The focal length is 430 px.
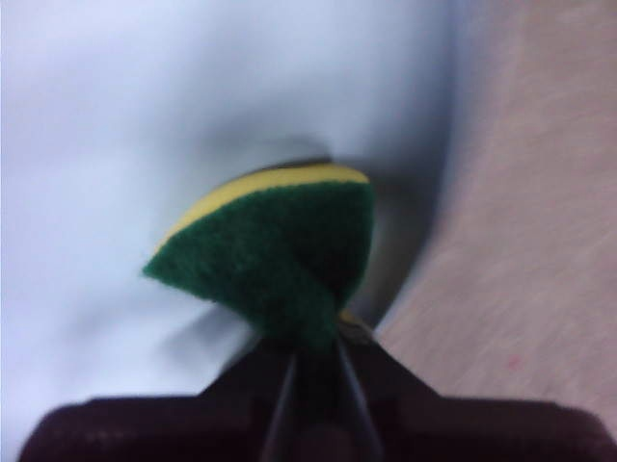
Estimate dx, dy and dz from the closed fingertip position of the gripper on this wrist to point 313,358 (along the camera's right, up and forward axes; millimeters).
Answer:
(0, -6, -26)

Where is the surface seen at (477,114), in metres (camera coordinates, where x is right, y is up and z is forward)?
(0.116, 0.084, 0.315)

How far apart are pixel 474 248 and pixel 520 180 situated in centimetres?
6.6

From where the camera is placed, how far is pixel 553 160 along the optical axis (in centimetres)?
33.6

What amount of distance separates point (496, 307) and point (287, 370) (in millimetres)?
259

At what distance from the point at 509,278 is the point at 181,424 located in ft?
1.004

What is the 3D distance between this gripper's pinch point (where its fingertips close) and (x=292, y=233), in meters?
0.028

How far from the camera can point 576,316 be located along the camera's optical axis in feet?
1.098

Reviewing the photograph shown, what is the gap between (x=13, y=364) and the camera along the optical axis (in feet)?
0.588

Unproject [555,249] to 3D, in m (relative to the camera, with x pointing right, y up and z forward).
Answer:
(0.182, -0.015, 0.332)

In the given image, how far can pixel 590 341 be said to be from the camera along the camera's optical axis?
1.110ft

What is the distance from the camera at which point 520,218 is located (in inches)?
12.69

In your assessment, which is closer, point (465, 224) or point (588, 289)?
point (465, 224)

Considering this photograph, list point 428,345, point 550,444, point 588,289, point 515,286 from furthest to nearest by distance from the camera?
1. point 588,289
2. point 515,286
3. point 428,345
4. point 550,444

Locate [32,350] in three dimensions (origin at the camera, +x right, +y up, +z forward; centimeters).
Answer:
(-11.9, -5.1, 18.2)

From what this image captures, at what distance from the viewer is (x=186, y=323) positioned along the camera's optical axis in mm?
202

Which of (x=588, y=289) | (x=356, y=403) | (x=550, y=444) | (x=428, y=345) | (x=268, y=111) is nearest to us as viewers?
(x=550, y=444)

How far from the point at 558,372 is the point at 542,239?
10.1 cm

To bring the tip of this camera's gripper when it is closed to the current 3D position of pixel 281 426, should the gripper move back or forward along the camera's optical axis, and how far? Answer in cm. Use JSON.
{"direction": "back", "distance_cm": 5.4}

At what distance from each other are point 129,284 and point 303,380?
11.5 centimetres

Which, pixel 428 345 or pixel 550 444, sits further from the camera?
pixel 428 345

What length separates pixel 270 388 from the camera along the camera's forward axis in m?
0.083

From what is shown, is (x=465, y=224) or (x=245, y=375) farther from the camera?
(x=465, y=224)

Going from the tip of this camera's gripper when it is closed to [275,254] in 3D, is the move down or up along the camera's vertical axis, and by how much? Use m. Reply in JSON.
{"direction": "up", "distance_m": 0.018}

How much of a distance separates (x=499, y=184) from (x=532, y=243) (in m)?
0.051

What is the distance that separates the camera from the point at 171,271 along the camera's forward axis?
0.150 m

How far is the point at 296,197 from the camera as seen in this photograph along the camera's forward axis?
0.502ft
